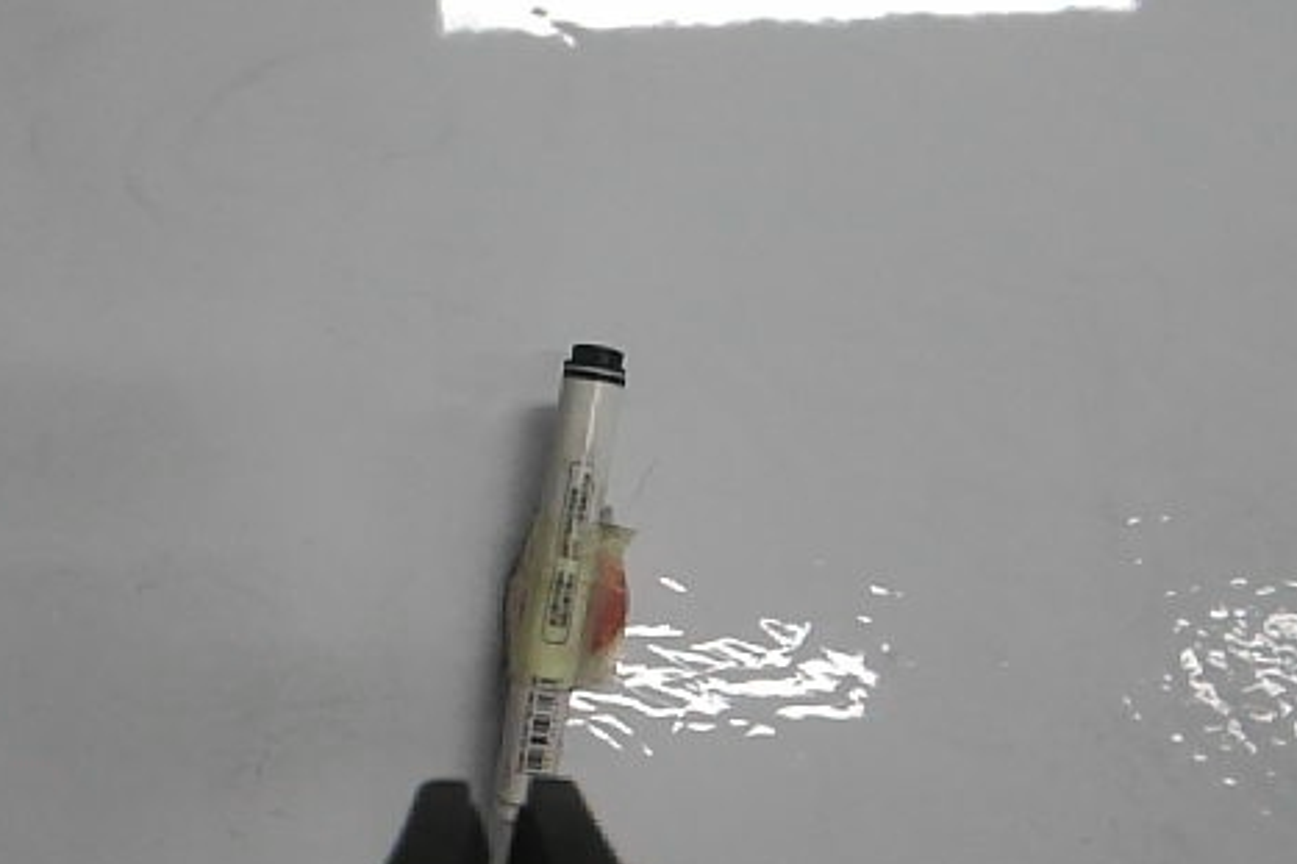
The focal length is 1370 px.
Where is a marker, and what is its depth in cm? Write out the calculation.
Pixel: (556, 573)
Edges: (509, 598), (589, 609)
Size in the image = sqrt((589 - 509)^2 + (609 - 598)^2) = 81 px
Physical size: about 2.1 cm
Distance from the camera = focal length * physical size / size in the image = 1370 * 2.1 / 81 = 35.5 cm
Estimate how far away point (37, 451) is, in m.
0.34
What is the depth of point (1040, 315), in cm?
36.4
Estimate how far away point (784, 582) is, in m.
0.35
